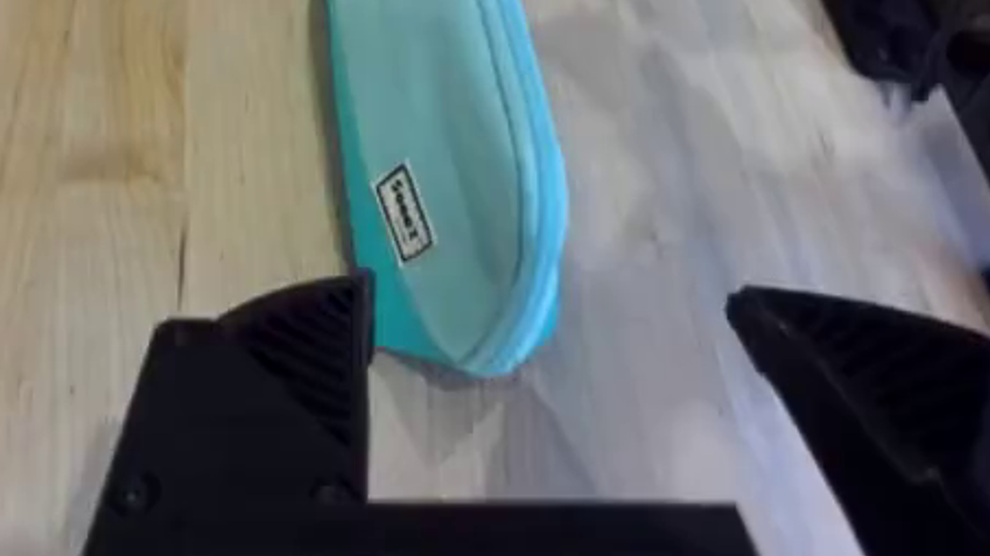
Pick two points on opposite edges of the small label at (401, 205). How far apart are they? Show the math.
Physical size ≈ 3.2 cm
Endpoints: (390, 172), (419, 255)
Size in pixels = √((419 − 390)² + (255 − 172)²) = 88 px
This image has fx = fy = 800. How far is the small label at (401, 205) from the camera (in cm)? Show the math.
Distance from the camera = focal length × physical size ÷ size in pixels = 800 × 3.2 ÷ 88 = 29.1 cm
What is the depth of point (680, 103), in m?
0.411
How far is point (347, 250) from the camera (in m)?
0.315
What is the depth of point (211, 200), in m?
0.307
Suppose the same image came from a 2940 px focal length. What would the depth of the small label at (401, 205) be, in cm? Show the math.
Distance from the camera = focal length × physical size ÷ size in pixels = 2940 × 3.2 ÷ 88 = 106.9 cm
